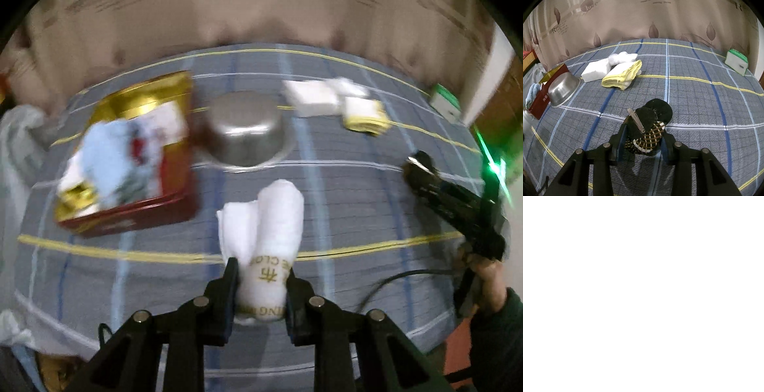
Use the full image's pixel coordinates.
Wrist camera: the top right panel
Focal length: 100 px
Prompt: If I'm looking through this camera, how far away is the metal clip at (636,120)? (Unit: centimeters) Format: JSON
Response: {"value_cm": 10.5}

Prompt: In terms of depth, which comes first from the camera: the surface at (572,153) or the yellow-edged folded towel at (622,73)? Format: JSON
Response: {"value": "surface at (572,153)"}

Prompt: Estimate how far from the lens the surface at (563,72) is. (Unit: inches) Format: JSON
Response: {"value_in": 10.2}

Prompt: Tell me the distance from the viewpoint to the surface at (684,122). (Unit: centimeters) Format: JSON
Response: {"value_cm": 12.2}

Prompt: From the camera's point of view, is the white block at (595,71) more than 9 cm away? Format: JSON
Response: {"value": true}

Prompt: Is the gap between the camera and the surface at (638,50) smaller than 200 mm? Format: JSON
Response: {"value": false}

